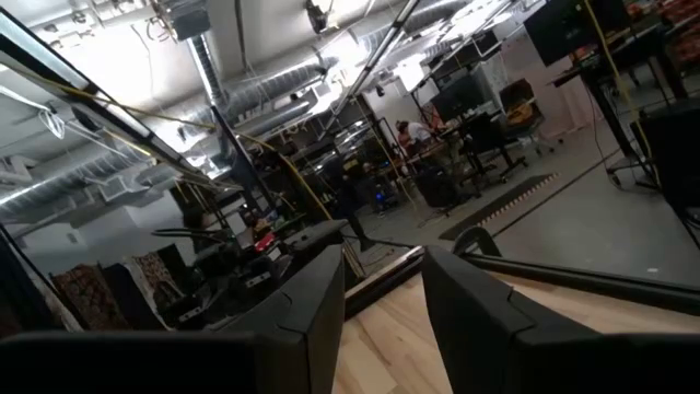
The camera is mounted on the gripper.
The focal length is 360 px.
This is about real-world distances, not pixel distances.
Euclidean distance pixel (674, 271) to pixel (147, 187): 5.39 m
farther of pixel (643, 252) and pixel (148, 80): pixel (148, 80)
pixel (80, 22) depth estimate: 2.41 m
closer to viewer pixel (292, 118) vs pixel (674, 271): pixel (674, 271)
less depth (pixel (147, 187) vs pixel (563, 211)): pixel (563, 211)
